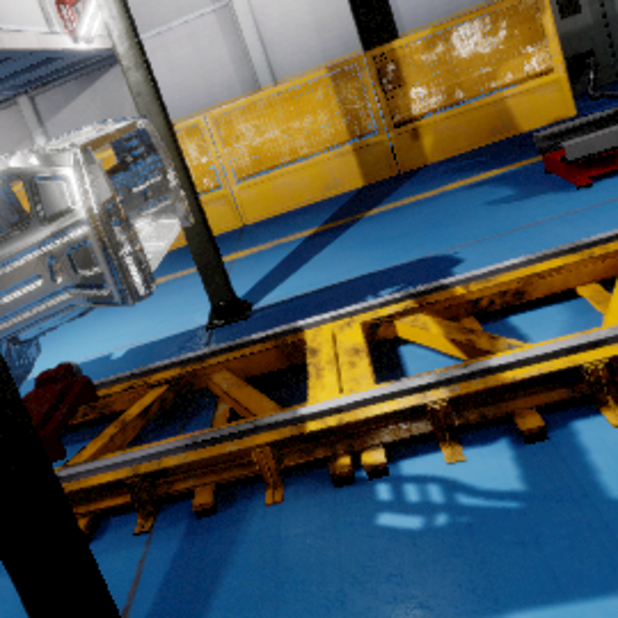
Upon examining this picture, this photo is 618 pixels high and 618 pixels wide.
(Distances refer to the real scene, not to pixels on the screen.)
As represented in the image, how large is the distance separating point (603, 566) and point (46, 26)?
16.7m

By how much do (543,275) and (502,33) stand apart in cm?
533

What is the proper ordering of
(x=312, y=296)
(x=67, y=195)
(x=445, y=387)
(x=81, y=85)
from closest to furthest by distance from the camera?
(x=67, y=195)
(x=445, y=387)
(x=312, y=296)
(x=81, y=85)

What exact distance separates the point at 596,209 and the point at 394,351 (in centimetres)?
223

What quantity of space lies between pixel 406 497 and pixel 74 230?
1744 millimetres

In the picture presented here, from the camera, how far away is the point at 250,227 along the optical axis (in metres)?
9.14

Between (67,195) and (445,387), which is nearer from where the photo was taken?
(67,195)

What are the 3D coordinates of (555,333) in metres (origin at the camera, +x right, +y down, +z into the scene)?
(1.22, 0.11, 4.16)

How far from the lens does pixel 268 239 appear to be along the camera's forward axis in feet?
27.0

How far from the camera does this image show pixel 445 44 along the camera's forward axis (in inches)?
346

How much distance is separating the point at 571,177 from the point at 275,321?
2711mm

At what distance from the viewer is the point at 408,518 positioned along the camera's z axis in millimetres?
3039

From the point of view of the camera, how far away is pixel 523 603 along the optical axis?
251 centimetres

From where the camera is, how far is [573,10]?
9.89 meters

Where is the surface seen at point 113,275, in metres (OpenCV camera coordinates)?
(-0.83, -0.14, 2.96)

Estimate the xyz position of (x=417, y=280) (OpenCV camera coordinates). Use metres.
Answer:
(0.72, -0.23, 5.53)

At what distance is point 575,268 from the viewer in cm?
441

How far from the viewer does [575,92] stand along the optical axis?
10285mm

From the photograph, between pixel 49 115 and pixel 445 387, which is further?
pixel 49 115

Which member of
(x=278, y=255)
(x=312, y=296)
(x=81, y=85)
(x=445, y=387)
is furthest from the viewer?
(x=81, y=85)

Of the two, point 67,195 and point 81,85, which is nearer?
point 67,195

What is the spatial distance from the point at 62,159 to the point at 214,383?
74.7 inches

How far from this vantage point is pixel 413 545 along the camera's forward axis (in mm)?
2883
